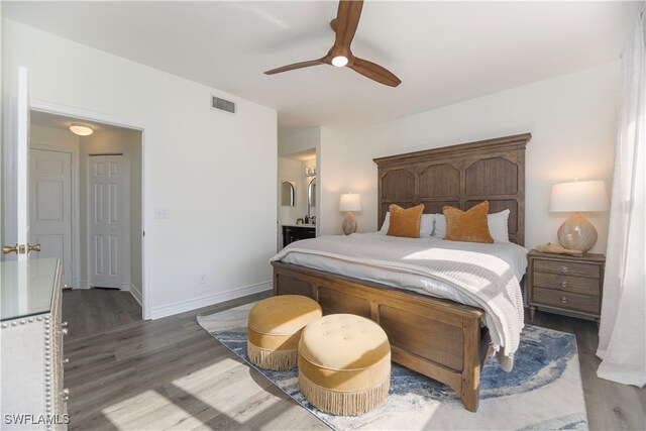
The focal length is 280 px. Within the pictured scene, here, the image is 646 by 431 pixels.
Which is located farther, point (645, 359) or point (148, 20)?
point (148, 20)

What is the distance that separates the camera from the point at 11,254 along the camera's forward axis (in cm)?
216

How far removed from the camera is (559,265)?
8.79ft

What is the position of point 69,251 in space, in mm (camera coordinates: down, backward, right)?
(527, -4031, -3682)

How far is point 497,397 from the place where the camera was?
1.70m

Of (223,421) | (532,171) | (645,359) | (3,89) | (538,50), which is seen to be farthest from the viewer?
(532,171)

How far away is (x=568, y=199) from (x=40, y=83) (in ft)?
15.9

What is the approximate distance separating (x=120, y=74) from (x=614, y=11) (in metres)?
4.17

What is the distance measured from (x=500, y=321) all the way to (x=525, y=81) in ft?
9.75

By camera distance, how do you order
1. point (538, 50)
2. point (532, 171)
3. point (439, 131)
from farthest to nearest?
point (439, 131)
point (532, 171)
point (538, 50)

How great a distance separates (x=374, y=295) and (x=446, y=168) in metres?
2.53

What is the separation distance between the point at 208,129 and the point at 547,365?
155 inches

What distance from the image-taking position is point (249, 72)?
2.95m

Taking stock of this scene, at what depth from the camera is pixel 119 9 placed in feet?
6.71

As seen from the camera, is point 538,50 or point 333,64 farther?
point 538,50

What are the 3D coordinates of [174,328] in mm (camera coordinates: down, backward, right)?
(1102, -2709, -1451)

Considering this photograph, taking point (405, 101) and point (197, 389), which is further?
point (405, 101)

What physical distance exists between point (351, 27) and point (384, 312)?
195cm

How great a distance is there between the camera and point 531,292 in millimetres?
2840

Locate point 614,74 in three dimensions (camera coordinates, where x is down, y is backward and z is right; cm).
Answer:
(-141, -278, 291)

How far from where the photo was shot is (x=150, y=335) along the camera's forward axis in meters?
2.56

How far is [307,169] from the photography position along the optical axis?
6016 mm

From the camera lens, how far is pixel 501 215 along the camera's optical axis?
324cm
